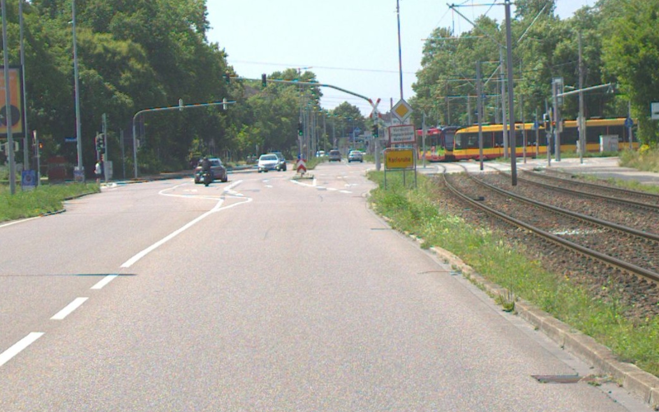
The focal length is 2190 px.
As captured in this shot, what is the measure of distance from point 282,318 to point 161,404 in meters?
6.51

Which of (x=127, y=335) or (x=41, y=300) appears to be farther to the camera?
(x=41, y=300)

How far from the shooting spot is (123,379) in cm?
1475

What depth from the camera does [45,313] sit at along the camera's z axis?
2035 centimetres

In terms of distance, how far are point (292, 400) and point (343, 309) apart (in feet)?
25.4

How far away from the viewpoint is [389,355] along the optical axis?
16683 millimetres

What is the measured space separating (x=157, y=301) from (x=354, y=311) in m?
2.35

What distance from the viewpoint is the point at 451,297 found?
2283 cm

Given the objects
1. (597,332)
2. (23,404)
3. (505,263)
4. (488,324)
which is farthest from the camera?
(505,263)

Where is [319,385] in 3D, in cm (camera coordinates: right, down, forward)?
(-6, 119, 1459)

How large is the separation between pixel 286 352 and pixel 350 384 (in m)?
2.38

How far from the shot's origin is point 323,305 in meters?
21.7

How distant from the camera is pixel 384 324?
63.4ft

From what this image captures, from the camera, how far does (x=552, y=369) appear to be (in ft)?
51.3

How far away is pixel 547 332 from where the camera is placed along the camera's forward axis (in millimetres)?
18859

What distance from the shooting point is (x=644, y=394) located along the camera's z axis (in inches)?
558

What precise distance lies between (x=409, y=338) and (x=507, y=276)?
6.95m

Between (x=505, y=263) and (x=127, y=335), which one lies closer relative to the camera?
(x=127, y=335)

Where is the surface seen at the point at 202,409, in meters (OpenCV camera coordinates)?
(-0.76, 1.21, 13.13)

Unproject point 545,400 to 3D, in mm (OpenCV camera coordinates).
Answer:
(1366, 1221, 13831)

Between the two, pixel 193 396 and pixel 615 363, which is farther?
pixel 615 363

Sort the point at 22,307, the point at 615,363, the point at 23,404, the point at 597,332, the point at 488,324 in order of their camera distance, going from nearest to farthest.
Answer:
the point at 23,404 → the point at 615,363 → the point at 597,332 → the point at 488,324 → the point at 22,307

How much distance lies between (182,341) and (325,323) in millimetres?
2263
